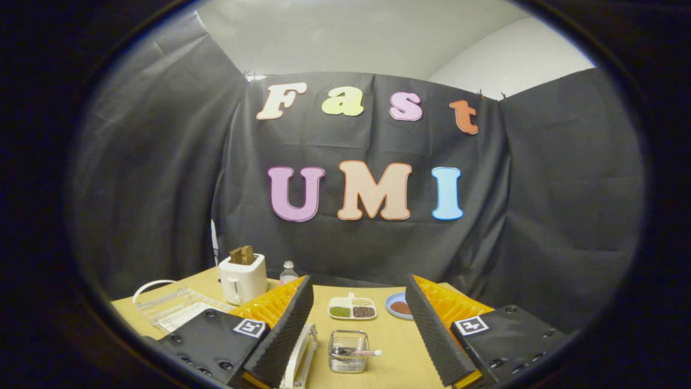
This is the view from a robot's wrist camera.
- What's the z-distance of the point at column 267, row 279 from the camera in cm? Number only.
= 77.8
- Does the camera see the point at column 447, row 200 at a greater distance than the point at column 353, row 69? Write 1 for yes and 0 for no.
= 0
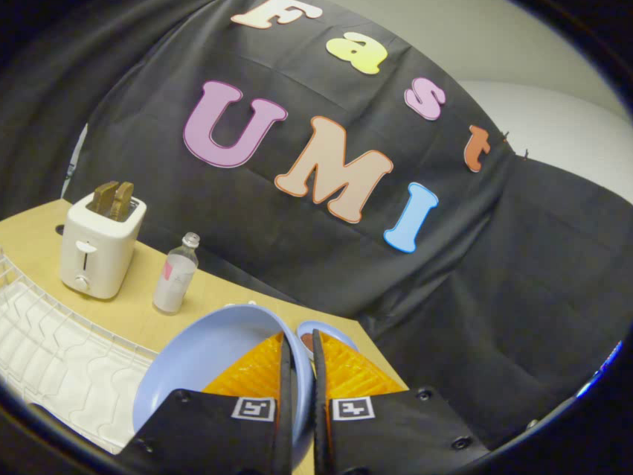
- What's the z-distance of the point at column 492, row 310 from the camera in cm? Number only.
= 83.6
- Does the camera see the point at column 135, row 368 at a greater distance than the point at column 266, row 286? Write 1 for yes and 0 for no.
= 0
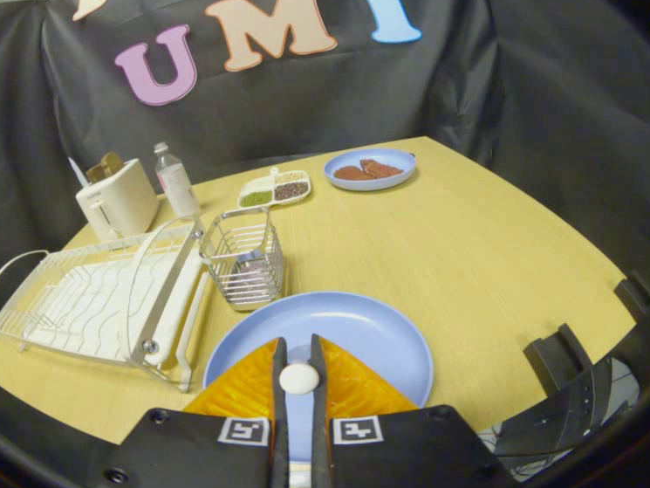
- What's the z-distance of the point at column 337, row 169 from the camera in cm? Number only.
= 64.8
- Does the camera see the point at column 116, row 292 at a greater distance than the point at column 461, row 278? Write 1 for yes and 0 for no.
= 1
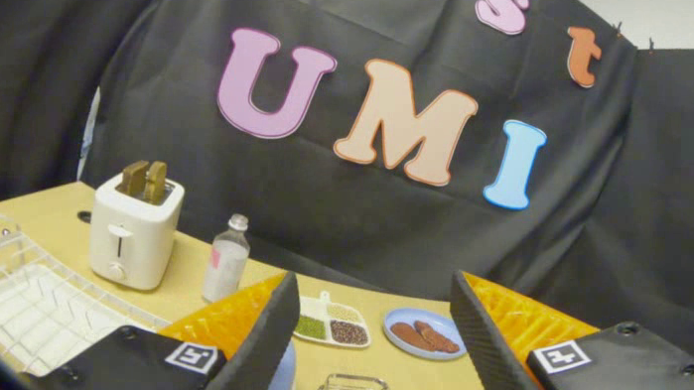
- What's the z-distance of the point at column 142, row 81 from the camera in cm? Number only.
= 79.8
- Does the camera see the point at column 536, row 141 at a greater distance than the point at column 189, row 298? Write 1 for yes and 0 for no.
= 1
